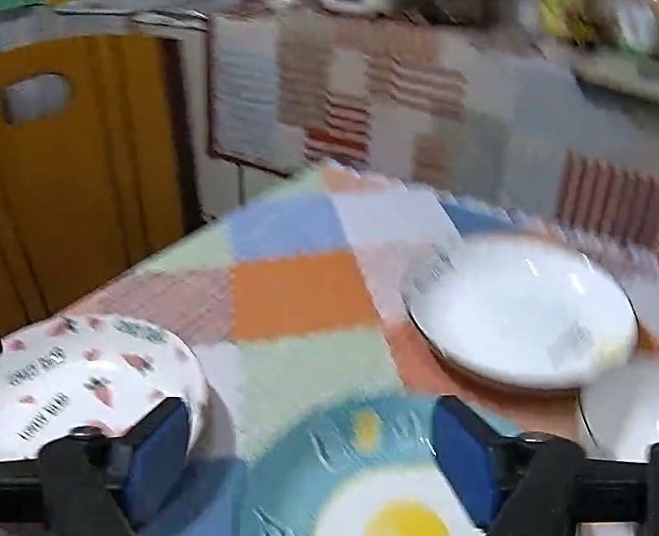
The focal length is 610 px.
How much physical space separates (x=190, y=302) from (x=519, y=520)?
51.1cm

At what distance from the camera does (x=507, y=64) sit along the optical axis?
1304mm

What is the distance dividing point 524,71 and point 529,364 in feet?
3.261

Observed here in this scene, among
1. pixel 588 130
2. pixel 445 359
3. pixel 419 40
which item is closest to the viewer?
pixel 445 359

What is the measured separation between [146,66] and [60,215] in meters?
0.220

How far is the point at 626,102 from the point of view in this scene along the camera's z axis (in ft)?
3.895

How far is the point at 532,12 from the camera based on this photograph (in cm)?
160.3

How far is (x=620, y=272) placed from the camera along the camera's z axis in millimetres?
605

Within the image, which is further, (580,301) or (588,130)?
(588,130)

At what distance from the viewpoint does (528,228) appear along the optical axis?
68.0cm

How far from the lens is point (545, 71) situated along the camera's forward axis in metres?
1.261

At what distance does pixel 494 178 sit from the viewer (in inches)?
57.17

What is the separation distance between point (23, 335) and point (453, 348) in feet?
1.156

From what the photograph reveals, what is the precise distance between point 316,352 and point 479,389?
13.5 centimetres

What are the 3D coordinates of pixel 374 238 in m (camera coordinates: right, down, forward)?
(0.048, -0.031, 0.659)

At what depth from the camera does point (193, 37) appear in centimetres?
176.5

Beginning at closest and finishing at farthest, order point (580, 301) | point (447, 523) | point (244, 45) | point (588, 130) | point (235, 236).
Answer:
point (447, 523)
point (580, 301)
point (235, 236)
point (588, 130)
point (244, 45)

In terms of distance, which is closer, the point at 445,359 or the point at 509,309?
the point at 445,359

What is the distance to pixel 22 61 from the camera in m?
0.636

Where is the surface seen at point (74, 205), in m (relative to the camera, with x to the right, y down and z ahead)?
(-0.317, -0.078, 0.728)

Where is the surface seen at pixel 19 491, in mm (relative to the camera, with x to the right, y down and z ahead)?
(-47, 34, 82)

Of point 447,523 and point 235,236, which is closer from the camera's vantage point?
point 447,523

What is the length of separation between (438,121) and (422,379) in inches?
43.39
